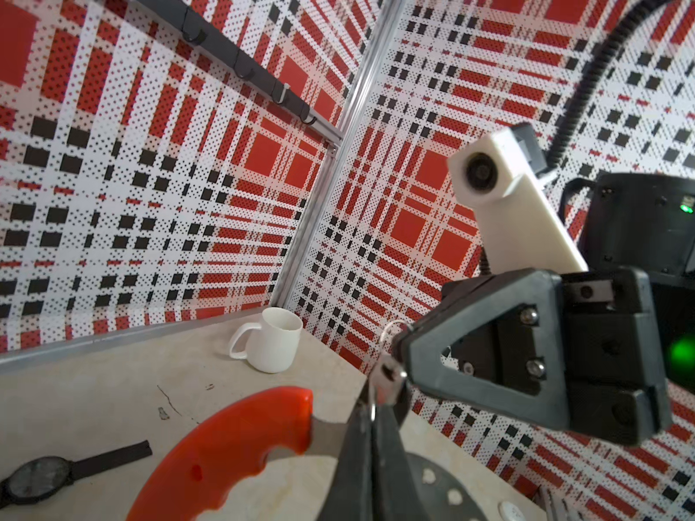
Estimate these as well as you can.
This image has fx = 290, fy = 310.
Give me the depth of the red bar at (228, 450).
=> 10.9 centimeters
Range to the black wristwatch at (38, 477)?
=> 30.3 centimeters
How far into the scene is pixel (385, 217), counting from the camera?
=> 72.7 centimeters
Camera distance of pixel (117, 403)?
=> 40.4 centimeters
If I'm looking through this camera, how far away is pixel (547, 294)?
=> 12.8 centimeters
